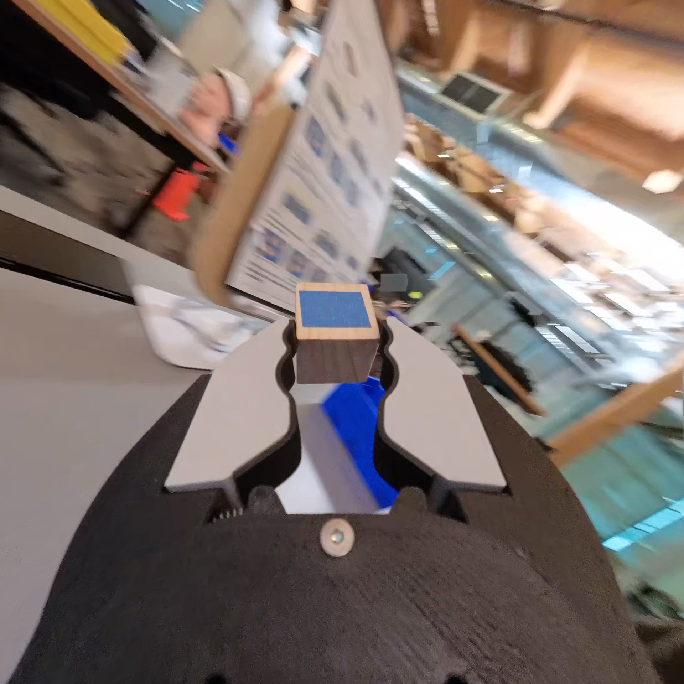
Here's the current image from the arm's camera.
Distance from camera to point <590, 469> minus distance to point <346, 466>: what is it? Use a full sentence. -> The depth offset of point <590, 469> relative to point <346, 466> is 443.5 cm.
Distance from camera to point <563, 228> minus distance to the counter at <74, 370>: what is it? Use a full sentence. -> The depth offset of point <563, 228> relative to the counter at <74, 370> is 349.1 cm.
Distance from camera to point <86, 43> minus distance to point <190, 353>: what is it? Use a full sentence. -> The depth offset of point <86, 43> relative to point <190, 353> is 61.6 cm.
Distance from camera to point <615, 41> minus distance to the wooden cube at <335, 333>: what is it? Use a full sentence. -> The depth offset of point <615, 41> relative to the wooden cube at <335, 333> is 204.6 cm.
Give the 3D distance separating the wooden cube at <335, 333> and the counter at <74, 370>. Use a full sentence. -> Taking depth into account, the wooden cube at <335, 333> and the counter at <74, 370> are 30.6 cm apart.
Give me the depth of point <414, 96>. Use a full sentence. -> The distance from the camera to point <414, 96> comes out to 326.0 cm.
